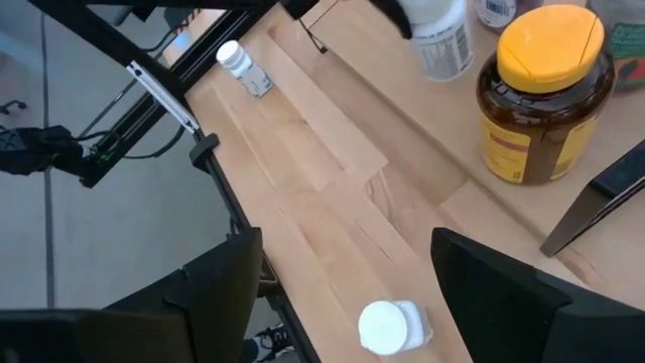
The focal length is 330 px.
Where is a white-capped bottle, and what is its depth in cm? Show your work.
Position in the image: (439, 39)
Edges: (412, 42), (469, 34)
Size in the image = sqrt((469 - 412)**2 + (42 - 34)**2) = 58 px
True size ~ 4.6 cm
Depth = focal length * true size / size in the image = 330 * 4.6 / 58 = 26.2 cm
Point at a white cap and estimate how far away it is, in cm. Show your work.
Position in the image: (381, 321)
Edges: (359, 328), (407, 328)
Size in the image = 407 - 359 = 48 px
True size ~ 3.7 cm
Depth = focal length * true size / size in the image = 330 * 3.7 / 48 = 25.4 cm
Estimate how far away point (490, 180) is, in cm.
29.1
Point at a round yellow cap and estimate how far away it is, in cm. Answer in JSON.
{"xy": [549, 44], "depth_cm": 17.1}
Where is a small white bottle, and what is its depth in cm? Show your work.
Position in the image: (234, 58)
Edges: (221, 46), (266, 91)
Size in the image = sqrt((266 - 221)**2 + (91 - 46)**2) = 64 px
True size ~ 9.1 cm
Depth = focal length * true size / size in the image = 330 * 9.1 / 64 = 46.9 cm
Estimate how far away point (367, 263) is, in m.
0.358
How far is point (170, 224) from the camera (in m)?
1.822
